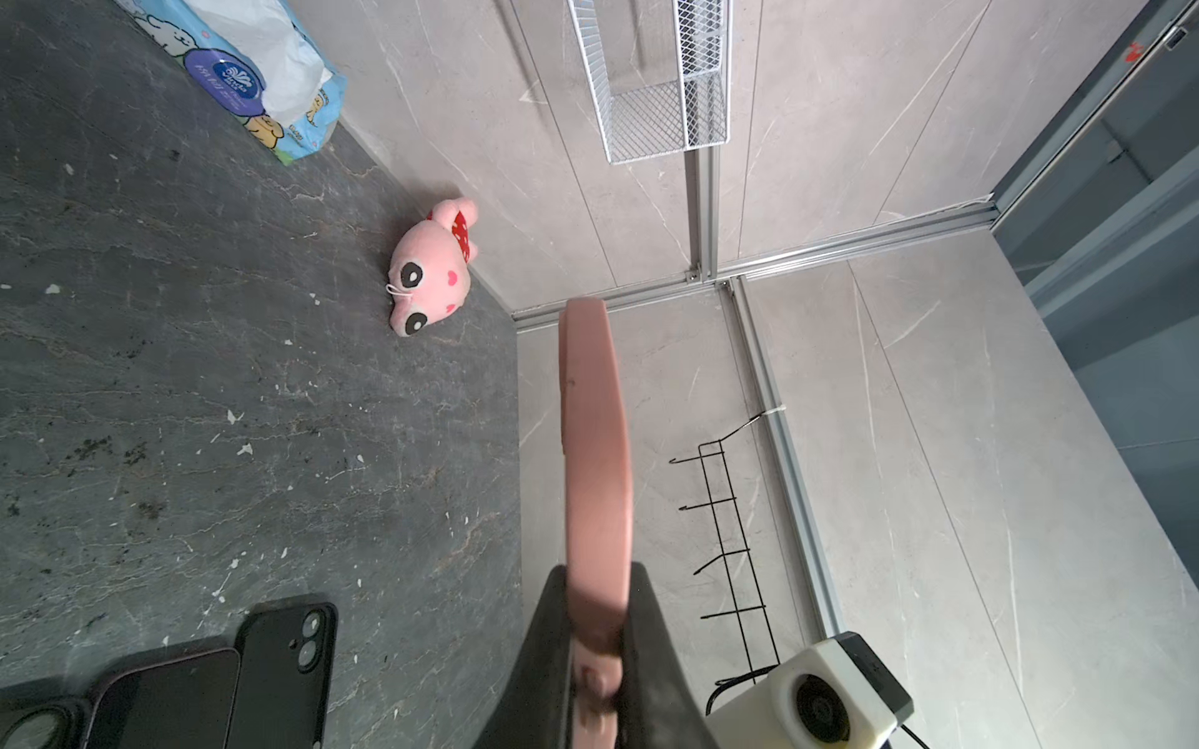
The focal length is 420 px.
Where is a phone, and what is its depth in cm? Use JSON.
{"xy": [285, 638], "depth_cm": 30.9}
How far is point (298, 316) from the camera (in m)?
0.373
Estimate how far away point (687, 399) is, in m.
0.811
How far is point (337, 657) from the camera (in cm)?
35.1
